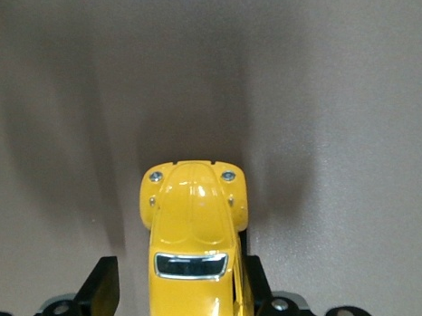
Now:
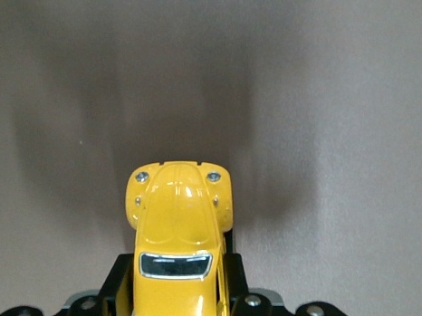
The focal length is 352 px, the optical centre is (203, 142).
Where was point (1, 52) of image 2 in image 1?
[16, 141]
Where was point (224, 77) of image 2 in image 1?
[232, 162]
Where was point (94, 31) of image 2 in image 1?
[105, 121]
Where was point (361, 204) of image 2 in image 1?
[369, 277]
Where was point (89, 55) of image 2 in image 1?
[100, 143]
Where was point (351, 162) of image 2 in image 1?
[358, 238]
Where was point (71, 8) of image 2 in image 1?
[82, 100]
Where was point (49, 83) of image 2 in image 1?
[63, 170]
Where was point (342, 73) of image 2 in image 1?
[347, 156]
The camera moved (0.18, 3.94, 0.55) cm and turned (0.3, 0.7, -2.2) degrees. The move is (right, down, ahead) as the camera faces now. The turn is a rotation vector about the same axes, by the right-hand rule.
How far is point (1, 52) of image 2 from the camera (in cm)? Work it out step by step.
Same point in image 1: (16, 141)
Lens distortion: small
Corrected for the turn = (16, 141) rotated by (-0.3, -0.7, 2.2) degrees = (11, 136)
Shift in y = 136 - 52 = 84 px
Pixels from centre = 136 - 142 = -6 px
Depth = (focal length * move down - pixels from centre * move ahead) / shift = (352 * 3.94 - (-6) * 0.55) / 84 = (1386.88 - (-3.3)) / 84 = 1390.18 / 84 = 16.5 cm
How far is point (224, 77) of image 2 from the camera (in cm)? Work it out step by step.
Same point in image 1: (232, 162)
Lens distortion: small
Corrected for the turn = (232, 162) rotated by (-0.3, -0.7, 2.2) degrees = (227, 165)
Shift in y = 165 - 77 = 88 px
Pixels from centre = 165 - 142 = 23 px
Depth = (focal length * move down - pixels from centre * move ahead) / shift = (352 * 3.94 - 23 * 0.55) / 88 = (1386.88 - 12.65) / 88 = 1374.23 / 88 = 15.6 cm
